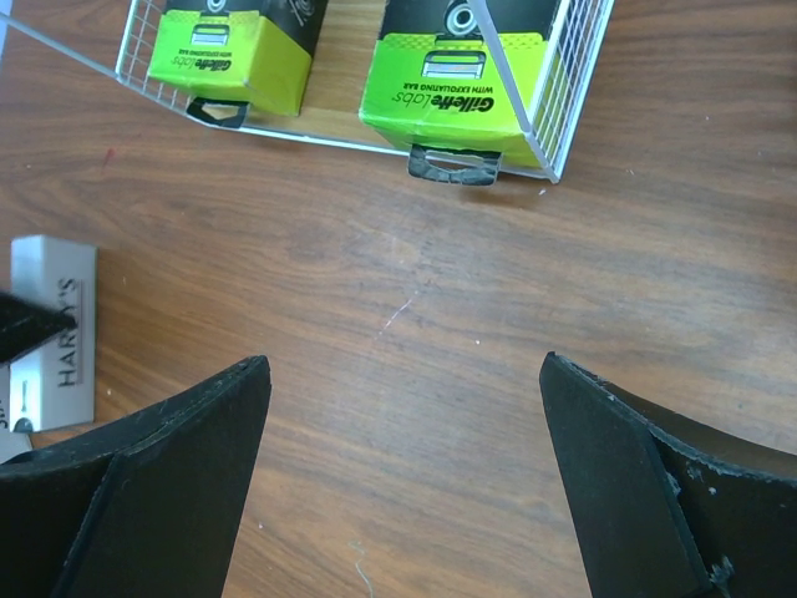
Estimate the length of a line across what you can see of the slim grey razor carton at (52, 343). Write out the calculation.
Physical size ≈ 16.8 cm
Opposite edges: (51, 429), (54, 239)
Apparent size = √((54 − 51)² + (429 − 239)²) = 190 px
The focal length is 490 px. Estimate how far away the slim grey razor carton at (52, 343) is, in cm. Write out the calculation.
Depth = focal length × physical size ÷ apparent size = 490 × 16.8 ÷ 190 = 43.3 cm
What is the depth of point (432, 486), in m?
0.310
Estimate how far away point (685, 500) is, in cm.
7.2
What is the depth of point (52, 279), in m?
0.423
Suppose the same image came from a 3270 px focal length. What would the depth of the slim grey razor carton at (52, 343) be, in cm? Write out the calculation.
Depth = focal length × physical size ÷ apparent size = 3270 × 16.8 ÷ 190 = 289.1 cm
